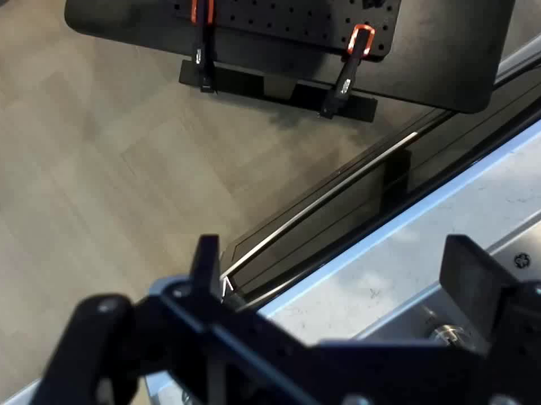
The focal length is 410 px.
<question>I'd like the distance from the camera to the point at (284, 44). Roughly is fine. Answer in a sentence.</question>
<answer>The camera sees the point at (284, 44) at a depth of 56 centimetres.</answer>
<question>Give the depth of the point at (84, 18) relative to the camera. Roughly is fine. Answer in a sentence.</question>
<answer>The distance between the lens and the point at (84, 18) is 56 centimetres.</answer>
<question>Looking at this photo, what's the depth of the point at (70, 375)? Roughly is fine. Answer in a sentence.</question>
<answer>The depth of the point at (70, 375) is 8 centimetres.</answer>
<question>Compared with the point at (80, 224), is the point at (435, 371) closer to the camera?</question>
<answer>yes</answer>
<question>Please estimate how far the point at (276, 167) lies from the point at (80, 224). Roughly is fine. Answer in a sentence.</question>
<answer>A string stretched from the point at (276, 167) to the point at (80, 224) would measure 68 centimetres.</answer>
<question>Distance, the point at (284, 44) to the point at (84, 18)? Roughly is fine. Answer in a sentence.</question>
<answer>The estimated distance from the point at (84, 18) to the point at (284, 44) is 28 centimetres.</answer>
